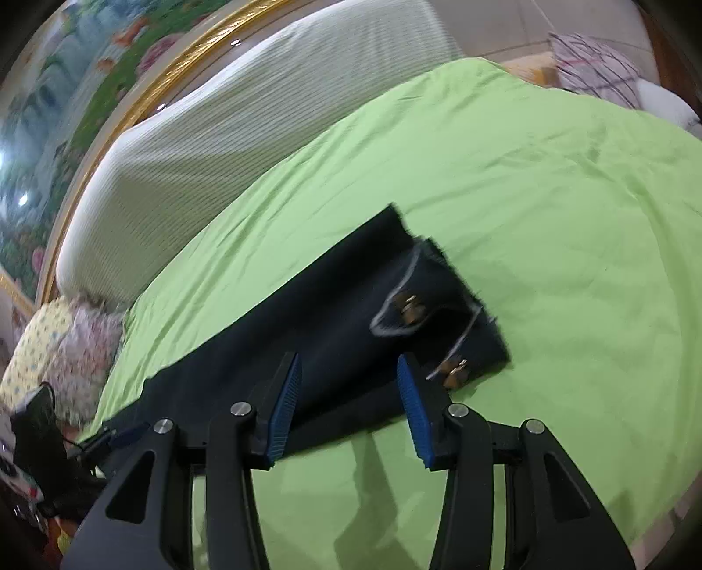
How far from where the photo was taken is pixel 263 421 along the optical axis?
3.07 inches

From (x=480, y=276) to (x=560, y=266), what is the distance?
0.07 metres

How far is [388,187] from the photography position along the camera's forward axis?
1.104ft

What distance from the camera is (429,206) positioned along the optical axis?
10.98 inches

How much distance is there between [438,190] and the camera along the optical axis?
286mm

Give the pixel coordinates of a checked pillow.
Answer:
(592,65)

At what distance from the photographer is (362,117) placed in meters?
0.48

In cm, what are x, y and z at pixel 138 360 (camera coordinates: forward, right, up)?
(46.6, -47.8, -17.0)

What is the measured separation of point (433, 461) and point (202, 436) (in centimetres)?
7.2

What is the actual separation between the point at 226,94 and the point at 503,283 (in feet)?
1.97

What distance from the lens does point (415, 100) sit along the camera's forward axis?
0.43 metres

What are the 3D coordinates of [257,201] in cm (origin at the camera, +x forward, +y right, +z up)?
(50.1, -17.9, 17.0)

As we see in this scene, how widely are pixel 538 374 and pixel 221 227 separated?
585 mm

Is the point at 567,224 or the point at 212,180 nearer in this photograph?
the point at 567,224

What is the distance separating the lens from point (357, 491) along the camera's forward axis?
6.15 inches

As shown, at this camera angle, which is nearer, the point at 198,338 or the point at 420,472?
the point at 420,472

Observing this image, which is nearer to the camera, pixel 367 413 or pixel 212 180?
pixel 367 413

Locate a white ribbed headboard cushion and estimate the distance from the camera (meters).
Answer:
(246, 114), 0.455 meters

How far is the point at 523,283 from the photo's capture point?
0.565ft

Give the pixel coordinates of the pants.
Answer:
(307, 334)
